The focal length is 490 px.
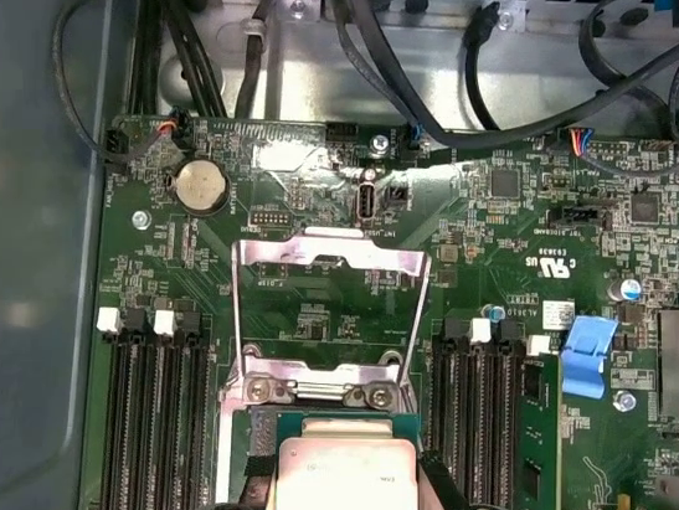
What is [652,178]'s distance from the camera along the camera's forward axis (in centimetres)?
20.8

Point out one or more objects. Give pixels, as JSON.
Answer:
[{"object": "cover", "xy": [330, 256]}]

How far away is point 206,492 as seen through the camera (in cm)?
18.1

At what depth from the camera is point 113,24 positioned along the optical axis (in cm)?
20.1

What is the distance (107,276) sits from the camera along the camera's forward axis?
191mm

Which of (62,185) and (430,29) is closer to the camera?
(62,185)

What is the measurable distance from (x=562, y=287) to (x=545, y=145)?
5.8 centimetres

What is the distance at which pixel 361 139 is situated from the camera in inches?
8.06

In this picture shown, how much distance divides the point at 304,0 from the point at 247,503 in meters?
0.202

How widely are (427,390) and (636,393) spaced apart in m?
0.084

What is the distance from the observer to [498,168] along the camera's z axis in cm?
20.6

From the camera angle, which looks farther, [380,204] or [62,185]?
[380,204]

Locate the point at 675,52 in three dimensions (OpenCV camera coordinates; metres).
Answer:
(0.128, -0.077, 0.194)

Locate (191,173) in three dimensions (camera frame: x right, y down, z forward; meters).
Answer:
(-0.058, -0.032, 0.192)

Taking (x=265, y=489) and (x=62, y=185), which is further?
(x=62, y=185)

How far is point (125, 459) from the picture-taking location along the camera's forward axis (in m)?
0.180

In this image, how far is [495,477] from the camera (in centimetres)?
18.6

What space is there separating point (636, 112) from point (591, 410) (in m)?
0.132
